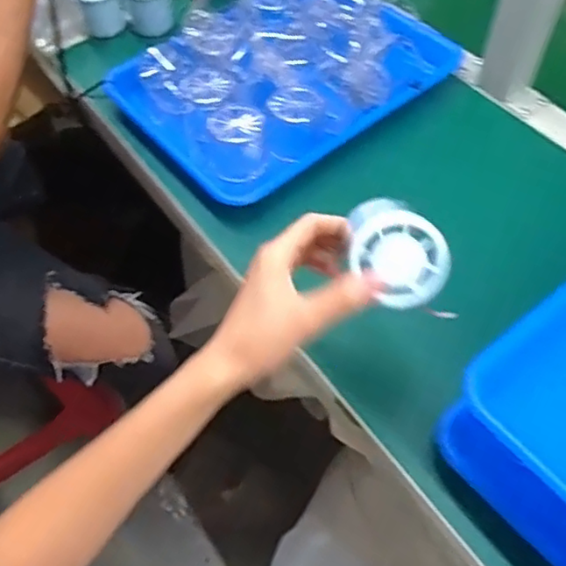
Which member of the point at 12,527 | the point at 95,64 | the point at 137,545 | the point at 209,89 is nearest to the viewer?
the point at 12,527

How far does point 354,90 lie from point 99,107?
0.290 metres

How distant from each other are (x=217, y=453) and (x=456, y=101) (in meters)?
0.739

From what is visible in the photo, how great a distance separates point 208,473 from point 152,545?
0.147 meters

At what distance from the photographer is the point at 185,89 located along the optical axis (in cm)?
63.2

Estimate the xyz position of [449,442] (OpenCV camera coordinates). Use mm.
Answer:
(116, 111, 464)

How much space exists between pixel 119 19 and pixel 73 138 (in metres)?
0.453

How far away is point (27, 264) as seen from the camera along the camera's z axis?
791mm

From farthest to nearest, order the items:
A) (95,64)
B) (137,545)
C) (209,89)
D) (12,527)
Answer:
(137,545)
(95,64)
(209,89)
(12,527)

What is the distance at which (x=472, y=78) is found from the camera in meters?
0.693

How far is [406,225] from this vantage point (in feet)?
1.254

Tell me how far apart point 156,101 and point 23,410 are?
794 millimetres

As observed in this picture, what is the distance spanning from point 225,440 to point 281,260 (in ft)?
2.632

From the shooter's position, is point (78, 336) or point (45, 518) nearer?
point (45, 518)

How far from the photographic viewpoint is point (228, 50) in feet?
2.085

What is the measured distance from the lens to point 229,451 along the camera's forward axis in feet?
3.750

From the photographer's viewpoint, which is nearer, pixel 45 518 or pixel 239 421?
pixel 45 518

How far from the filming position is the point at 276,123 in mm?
622

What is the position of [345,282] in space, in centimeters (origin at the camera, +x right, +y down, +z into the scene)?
(3.7, -0.1, 37.5)

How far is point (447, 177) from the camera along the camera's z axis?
2.414 ft

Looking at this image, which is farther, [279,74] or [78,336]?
[78,336]

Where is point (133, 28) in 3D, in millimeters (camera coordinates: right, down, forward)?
(-188, -321, 754)

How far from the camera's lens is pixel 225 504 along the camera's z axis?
3.756 feet
